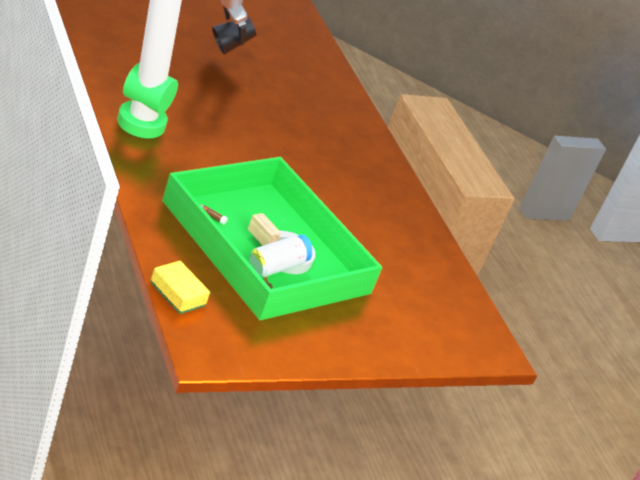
Q: How far is the jar at (281, 255) from where the picture was taken?
A) 67cm B) 137cm C) 281cm
A: C
Q: How far from the camera would you say the cup at (231, 35) is?
A) 611cm B) 1080cm C) 1910cm D) 345cm
A: D
Q: Please verify whether the lens is less than 200cm from the sponge at (179, 287).
A) No B) Yes
A: A
Q: The spot at pixel (219, 233) is how far from the camera?
A) 161cm B) 848cm C) 488cm D) 281cm
A: D
Q: Length of the straight line joining the sponge at (179, 287) and the cup at (231, 35)?
A) 98cm B) 47cm
A: A
Q: How far does the jar at (281, 255) sit from the spot at pixel (383, 38)?
A) 66cm B) 295cm C) 140cm D) 31cm
A: B
Q: Is the spot at pixel (383, 38) nearer to the point the photo was taken from than the block at (263, 230)?
A) Yes B) No
A: B
Q: What depth does the camera see the spot at pixel (354, 279) at?
A) 155cm B) 285cm
A: B
